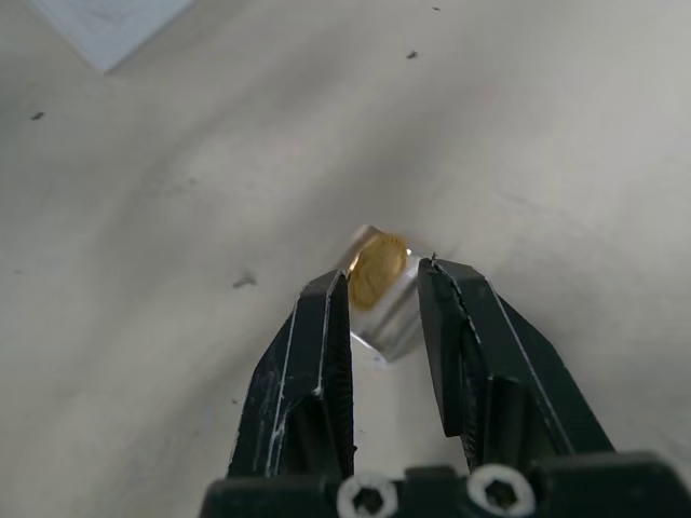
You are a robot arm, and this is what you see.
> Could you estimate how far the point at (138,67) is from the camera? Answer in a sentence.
The depth is 8.4 in.
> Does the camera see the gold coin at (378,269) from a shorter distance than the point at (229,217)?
Yes
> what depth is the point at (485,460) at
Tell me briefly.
2.6 in or so.
